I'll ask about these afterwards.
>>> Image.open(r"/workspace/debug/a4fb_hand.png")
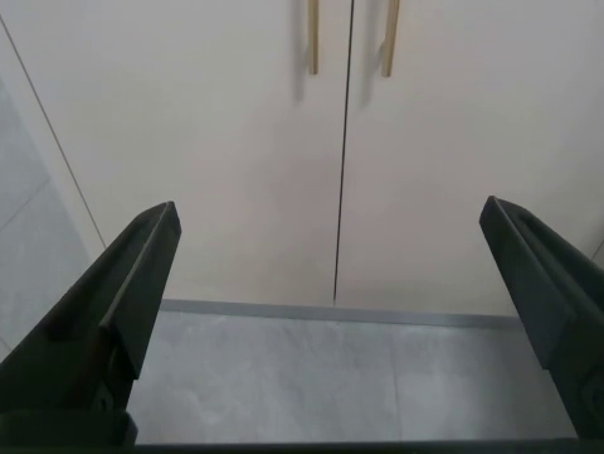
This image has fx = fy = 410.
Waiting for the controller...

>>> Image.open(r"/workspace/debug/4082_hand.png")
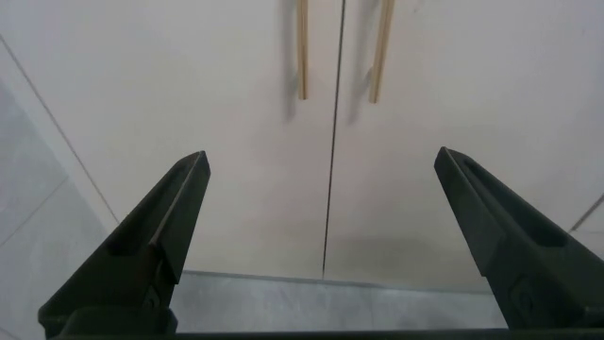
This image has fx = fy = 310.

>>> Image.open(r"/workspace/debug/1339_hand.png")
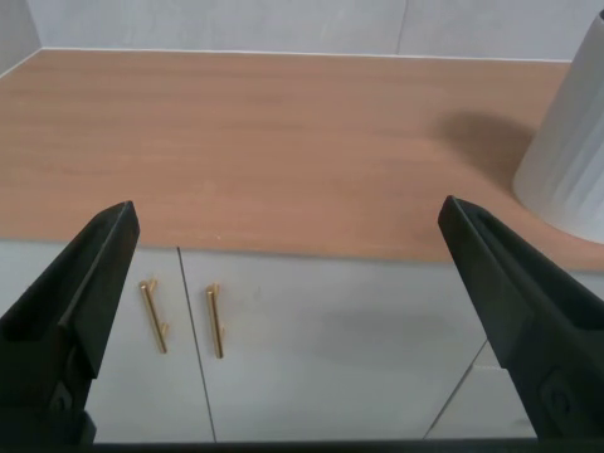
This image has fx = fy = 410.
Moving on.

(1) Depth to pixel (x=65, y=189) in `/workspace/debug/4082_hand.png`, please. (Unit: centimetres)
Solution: about 49.6 centimeters
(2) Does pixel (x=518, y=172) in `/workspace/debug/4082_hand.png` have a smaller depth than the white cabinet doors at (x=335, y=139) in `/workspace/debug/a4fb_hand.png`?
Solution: yep
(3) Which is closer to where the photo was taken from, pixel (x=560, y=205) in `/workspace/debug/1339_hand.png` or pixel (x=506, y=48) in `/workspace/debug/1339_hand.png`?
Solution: pixel (x=560, y=205) in `/workspace/debug/1339_hand.png`
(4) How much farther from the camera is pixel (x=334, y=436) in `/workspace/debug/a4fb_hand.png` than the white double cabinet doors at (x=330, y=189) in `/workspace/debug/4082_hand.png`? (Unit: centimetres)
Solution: 24.2 centimeters
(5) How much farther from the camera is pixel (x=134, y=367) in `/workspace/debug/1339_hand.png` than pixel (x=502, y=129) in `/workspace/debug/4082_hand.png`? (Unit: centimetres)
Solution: 27.1 centimeters
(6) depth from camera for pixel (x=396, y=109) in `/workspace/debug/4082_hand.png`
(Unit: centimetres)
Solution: about 36.1 centimeters
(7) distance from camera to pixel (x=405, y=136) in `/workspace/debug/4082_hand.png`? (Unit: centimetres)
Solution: about 38.8 centimeters
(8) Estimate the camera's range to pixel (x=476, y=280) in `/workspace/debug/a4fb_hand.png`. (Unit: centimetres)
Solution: about 69.3 centimeters
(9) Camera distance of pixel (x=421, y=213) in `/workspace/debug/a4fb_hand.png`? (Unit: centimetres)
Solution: about 59.9 centimeters
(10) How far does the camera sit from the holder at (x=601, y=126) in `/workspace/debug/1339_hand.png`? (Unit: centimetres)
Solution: about 39.6 centimeters
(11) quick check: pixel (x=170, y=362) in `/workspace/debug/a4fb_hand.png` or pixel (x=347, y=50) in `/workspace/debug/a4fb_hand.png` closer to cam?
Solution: pixel (x=347, y=50) in `/workspace/debug/a4fb_hand.png`
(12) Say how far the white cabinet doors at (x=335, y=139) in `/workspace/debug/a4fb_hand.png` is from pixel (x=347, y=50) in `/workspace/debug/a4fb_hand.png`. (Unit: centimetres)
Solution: about 11.2 centimeters
